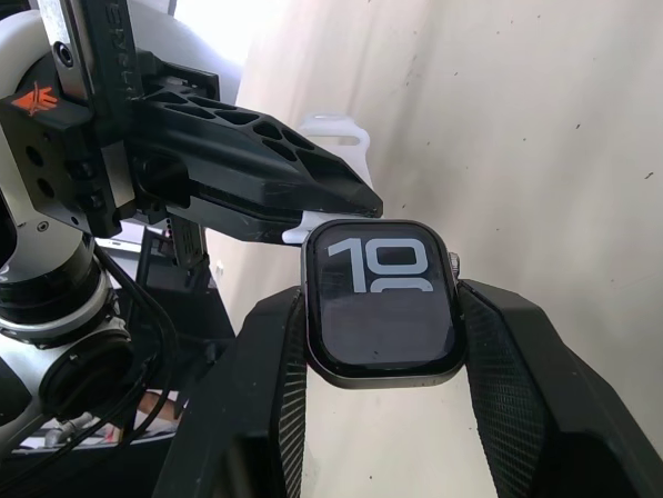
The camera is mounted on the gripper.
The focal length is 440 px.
- range to point (387, 356): 3.4 in.
- point (538, 408) depth value: 2.4 in.
- point (486, 341) camera range: 3.1 in.
